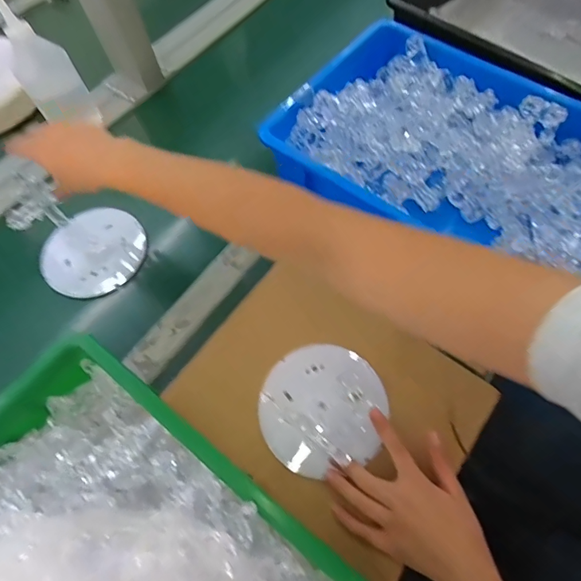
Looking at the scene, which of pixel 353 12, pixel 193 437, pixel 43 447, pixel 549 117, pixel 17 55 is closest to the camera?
pixel 193 437

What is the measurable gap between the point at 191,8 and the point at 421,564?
107.5cm

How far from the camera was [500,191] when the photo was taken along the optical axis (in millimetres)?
475

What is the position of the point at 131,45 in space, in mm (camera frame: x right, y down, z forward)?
(-236, -365, 604)

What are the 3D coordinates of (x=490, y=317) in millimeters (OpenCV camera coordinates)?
(121, 16, 246)

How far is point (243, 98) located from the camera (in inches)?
40.28

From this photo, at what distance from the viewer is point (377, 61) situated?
57.8cm

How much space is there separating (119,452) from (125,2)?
1.886 feet

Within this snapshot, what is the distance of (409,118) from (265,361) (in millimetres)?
352

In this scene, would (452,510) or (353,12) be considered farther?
(353,12)

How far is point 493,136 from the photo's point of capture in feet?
1.60

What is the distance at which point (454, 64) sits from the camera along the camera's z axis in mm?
513

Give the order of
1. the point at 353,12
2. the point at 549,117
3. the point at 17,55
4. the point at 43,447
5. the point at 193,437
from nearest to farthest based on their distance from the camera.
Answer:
the point at 193,437, the point at 43,447, the point at 549,117, the point at 17,55, the point at 353,12

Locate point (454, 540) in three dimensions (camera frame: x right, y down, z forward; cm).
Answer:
(14.1, 21.4, 35.7)

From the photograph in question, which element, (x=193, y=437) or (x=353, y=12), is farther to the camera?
(x=353, y=12)

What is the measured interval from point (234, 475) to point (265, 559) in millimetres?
64

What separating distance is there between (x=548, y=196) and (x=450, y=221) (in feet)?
0.35

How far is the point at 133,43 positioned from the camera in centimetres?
60.3

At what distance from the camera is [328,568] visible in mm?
303

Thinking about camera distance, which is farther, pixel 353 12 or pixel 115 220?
pixel 353 12

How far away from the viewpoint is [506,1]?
690mm

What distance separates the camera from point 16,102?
63.0 centimetres

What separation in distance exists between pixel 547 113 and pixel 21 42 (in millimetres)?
652
